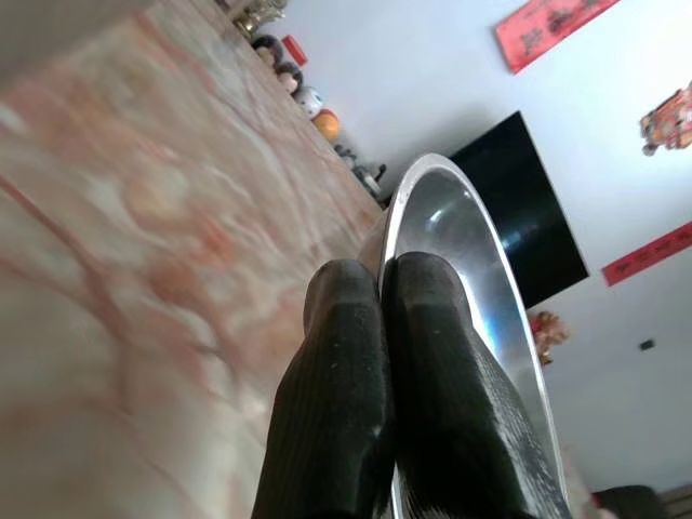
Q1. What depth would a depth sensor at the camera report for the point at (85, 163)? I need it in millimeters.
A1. 247 mm.

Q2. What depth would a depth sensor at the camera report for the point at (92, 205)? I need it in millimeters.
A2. 234 mm.

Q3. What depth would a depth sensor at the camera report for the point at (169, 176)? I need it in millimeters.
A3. 316 mm.

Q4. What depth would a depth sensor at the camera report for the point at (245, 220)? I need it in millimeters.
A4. 389 mm.

